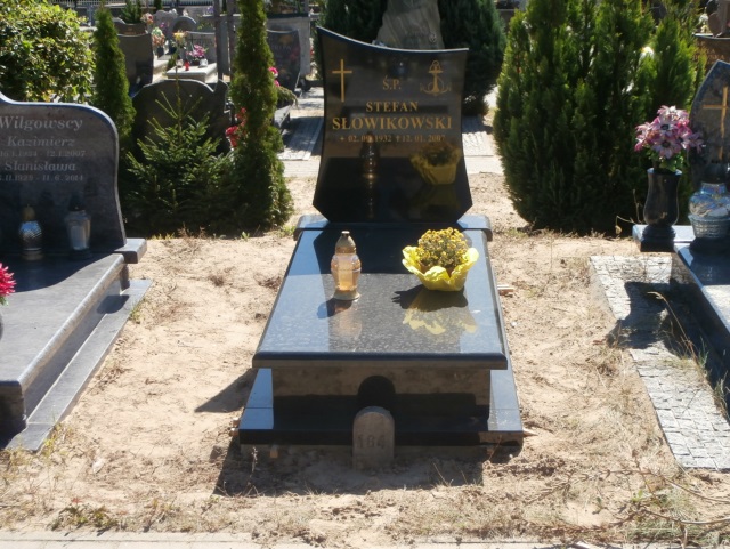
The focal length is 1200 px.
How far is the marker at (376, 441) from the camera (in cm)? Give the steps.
Edge pixels: (373, 406), (373, 468)
Actual span parallel to the image plane ≈ 19.4 cm
Apparent span = 468 - 406 = 62 px
Distance = focal length × actual span / apparent span = 1200 × 19.4 / 62 = 375.5 cm
